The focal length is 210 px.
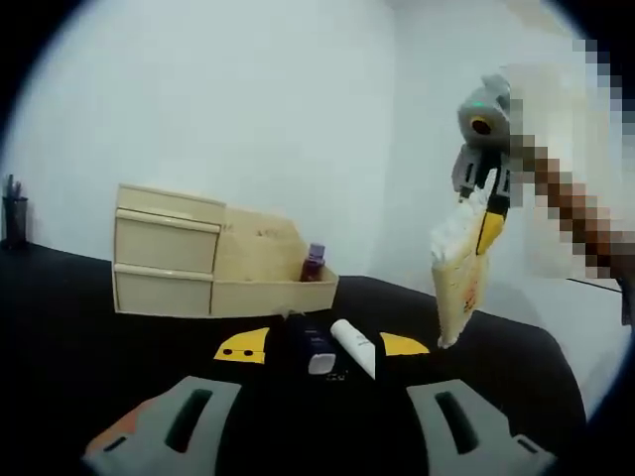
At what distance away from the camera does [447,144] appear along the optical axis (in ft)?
1.90

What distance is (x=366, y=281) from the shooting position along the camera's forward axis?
2.221 feet

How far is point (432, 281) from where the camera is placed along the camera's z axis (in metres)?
0.61

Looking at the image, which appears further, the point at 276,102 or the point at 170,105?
the point at 276,102

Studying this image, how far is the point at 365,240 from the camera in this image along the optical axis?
736 millimetres

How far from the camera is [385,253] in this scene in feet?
2.46

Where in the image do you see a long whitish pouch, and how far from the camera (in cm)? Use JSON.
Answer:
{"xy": [459, 274], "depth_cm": 16.7}

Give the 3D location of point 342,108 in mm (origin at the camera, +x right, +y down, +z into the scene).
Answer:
(68, -413, 577)

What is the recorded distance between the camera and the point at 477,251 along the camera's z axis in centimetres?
17.8

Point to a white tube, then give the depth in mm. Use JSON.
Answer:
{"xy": [354, 346], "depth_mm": 214}

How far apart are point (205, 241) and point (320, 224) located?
410mm

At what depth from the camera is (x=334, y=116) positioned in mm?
563

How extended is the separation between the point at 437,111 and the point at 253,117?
0.65 meters

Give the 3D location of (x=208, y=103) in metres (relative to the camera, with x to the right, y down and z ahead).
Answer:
(-0.243, -0.290, 0.336)

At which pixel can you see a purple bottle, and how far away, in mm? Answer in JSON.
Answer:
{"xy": [314, 263], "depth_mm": 361}

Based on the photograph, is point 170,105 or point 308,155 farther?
point 308,155

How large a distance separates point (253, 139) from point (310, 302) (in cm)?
37.3

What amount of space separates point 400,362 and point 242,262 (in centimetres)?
29.2

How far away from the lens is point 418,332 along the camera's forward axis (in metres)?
0.30

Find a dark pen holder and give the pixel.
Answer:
(12, 213)

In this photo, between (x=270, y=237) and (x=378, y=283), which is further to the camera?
(x=378, y=283)

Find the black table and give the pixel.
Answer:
(60,307)

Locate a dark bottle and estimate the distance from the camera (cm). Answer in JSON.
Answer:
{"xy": [314, 349], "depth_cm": 18.0}
